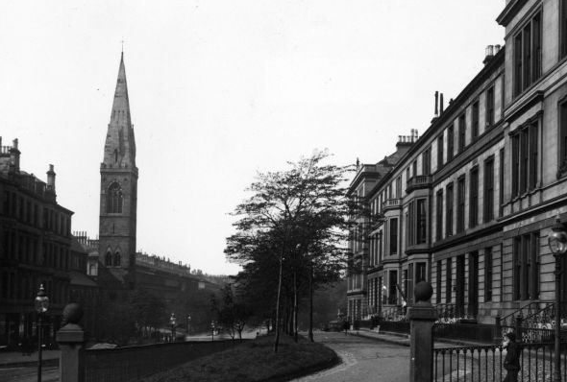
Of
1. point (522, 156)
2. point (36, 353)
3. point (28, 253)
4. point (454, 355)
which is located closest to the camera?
point (454, 355)

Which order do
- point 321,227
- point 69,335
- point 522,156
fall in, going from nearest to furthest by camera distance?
point 69,335 < point 522,156 < point 321,227

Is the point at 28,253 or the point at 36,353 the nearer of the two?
the point at 36,353

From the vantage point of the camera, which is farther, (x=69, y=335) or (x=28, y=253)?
(x=28, y=253)

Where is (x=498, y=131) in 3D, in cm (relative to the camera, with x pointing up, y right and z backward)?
(297, 1084, -3667)

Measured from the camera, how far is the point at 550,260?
89.1ft

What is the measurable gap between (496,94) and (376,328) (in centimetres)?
2767

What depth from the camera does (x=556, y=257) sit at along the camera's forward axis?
43.9 feet

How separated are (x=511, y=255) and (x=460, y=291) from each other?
12.9 m

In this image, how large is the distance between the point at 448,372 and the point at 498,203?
18971 millimetres

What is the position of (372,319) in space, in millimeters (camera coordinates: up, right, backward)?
(-11352, 7868, -63716)

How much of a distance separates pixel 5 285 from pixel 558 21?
52337 millimetres

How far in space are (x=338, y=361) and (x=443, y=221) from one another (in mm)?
25993

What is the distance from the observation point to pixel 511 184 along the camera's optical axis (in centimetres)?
3223

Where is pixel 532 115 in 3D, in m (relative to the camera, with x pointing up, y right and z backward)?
(3.03, 10.05, -29.28)

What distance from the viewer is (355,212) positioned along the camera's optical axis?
4280cm

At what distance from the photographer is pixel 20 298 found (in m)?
66.6

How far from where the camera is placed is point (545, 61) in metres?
28.4

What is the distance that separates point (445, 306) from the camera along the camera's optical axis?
44.9 m

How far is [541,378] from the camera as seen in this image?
16016 millimetres

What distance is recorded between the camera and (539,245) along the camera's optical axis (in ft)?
93.2

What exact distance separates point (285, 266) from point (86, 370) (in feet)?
70.4

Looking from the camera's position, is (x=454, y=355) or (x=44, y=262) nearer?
(x=454, y=355)
